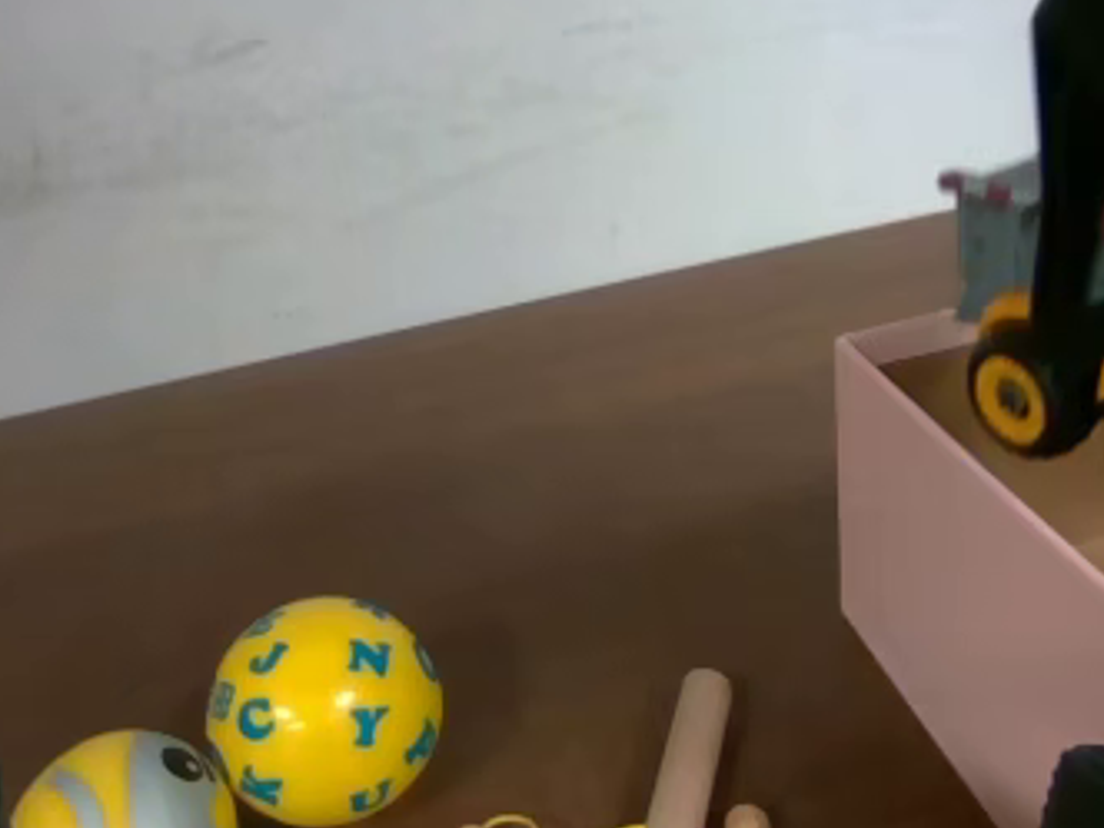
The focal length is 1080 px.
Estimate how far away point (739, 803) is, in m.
0.301
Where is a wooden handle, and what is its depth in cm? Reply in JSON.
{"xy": [703, 709], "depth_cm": 31.2}
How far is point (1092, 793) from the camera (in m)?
0.088
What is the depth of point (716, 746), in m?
0.306
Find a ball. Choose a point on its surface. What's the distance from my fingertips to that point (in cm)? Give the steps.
Where the fingertips would meet: pixel (529, 810), depth ≈ 9.5 cm
Ball: pixel (324, 693), depth ≈ 28.1 cm
Ahead = object depth - fingertip depth = 28.1 - 9.5 = 18.6 cm
Right of the fingertips ≈ -5.5 cm
Down from the fingertips ≈ 3.5 cm
Total distance = √(ahead² + right² + down²) = √(18.6² + (-5.5)² + 3.5²) = 19.7 cm
